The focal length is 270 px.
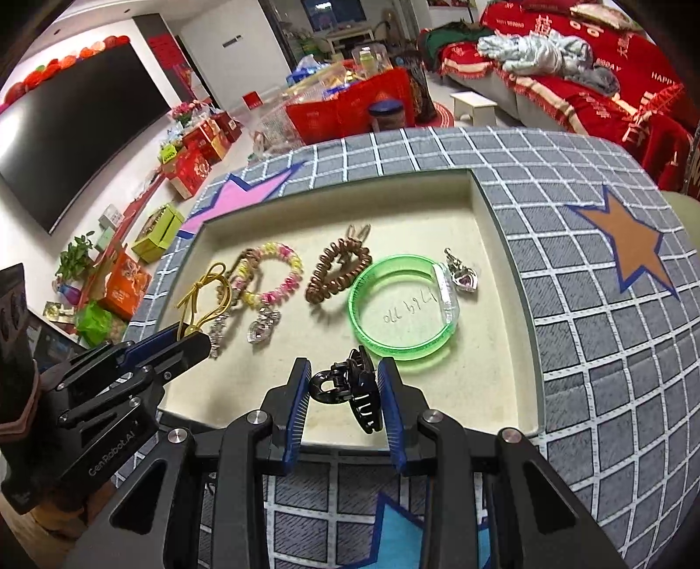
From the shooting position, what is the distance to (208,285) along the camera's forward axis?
263 mm

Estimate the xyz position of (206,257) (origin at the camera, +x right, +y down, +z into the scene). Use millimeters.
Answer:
(-157, -49, 280)

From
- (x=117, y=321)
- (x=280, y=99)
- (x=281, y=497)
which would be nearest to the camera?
(x=281, y=497)

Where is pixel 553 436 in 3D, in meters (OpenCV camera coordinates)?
(0.127, 0.083, 0.109)

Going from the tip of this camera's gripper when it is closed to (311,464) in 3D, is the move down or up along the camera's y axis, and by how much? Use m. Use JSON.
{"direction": "down", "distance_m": 0.068}

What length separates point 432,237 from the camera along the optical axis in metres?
0.209

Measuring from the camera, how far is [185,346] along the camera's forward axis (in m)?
0.141

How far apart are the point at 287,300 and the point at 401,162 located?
214 mm

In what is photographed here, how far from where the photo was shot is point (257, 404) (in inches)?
6.90

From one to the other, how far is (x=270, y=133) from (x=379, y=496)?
83.3cm

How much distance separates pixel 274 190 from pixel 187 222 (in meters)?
0.160

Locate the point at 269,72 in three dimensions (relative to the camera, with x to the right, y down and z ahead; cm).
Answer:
(-118.1, -366.6, 308.8)

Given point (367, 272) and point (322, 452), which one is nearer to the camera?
point (322, 452)

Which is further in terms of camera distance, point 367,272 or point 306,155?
point 306,155

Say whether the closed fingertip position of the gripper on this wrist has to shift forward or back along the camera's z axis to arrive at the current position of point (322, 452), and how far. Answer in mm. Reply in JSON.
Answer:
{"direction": "forward", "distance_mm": 20}

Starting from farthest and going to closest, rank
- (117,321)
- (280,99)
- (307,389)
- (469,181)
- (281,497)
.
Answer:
(117,321) → (280,99) → (469,181) → (281,497) → (307,389)

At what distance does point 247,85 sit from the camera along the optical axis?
315.4cm

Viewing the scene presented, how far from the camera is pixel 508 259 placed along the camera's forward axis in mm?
147

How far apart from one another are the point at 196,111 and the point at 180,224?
54.31 inches

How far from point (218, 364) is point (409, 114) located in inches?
30.17

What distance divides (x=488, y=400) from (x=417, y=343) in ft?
0.195

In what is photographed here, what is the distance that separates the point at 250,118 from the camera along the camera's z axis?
0.689 m

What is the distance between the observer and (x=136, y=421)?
0.085 m

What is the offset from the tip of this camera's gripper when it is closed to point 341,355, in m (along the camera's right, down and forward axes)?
(-0.002, 0.001, 0.048)

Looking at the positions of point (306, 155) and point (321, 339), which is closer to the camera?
point (321, 339)

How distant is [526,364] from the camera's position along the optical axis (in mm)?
121

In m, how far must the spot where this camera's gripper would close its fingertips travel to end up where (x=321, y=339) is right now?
0.061
